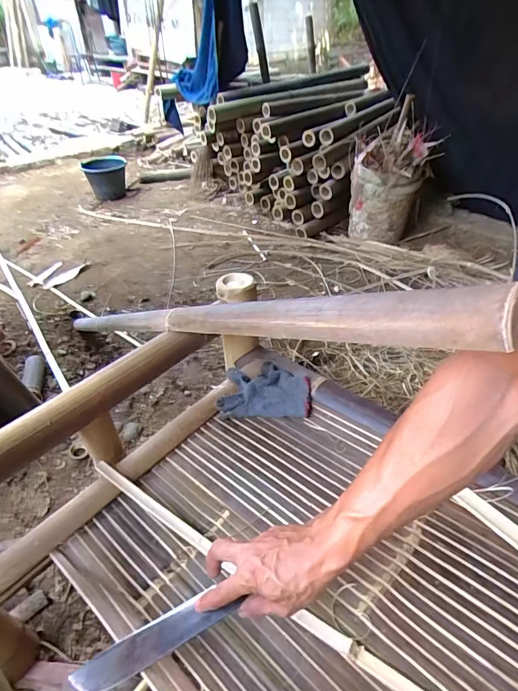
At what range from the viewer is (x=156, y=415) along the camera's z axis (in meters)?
1.179

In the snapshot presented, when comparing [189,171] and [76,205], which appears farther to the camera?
[189,171]

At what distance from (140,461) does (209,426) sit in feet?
0.426

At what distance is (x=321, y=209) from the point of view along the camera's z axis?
2.007 metres

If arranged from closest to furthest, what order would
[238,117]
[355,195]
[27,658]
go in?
[27,658] < [355,195] < [238,117]

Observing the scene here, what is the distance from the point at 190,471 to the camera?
656mm

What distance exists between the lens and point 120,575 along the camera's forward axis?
0.537 m

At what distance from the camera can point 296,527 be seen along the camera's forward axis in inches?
17.10

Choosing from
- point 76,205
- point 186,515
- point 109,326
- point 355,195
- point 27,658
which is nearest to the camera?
point 186,515

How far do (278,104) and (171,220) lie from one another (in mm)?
809

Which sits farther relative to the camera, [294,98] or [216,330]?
[294,98]

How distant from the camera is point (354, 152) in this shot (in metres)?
1.759

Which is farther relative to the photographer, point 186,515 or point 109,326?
point 109,326

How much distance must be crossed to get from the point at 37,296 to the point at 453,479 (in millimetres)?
1700

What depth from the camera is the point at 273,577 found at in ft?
1.292

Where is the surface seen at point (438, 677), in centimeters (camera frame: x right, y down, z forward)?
(18.8, 34.8, 42.9)

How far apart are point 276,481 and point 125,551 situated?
233mm

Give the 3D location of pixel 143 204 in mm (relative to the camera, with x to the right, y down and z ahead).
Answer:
(-677, -828, 2409)

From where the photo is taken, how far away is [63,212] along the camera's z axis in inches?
91.20

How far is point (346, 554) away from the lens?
1.224 ft

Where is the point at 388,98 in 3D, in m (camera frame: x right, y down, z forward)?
(0.690, -1.320, 2.190)

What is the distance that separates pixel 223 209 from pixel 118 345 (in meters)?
1.247

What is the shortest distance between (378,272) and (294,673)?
1.544 metres
